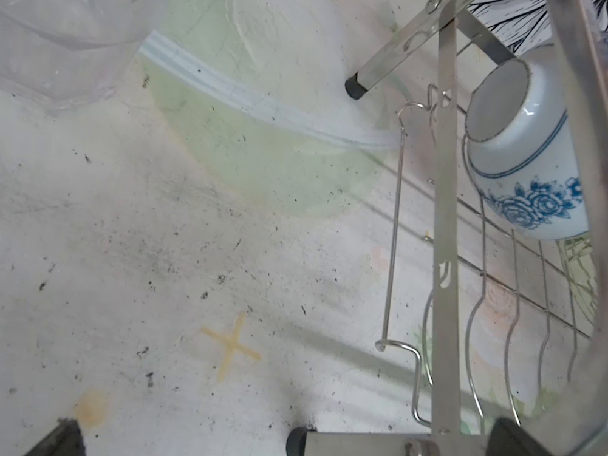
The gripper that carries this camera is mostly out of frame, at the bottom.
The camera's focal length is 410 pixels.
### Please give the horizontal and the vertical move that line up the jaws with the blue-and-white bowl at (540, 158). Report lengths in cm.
right: 13cm, up: 2cm

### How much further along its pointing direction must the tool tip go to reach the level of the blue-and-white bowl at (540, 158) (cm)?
approx. 14cm

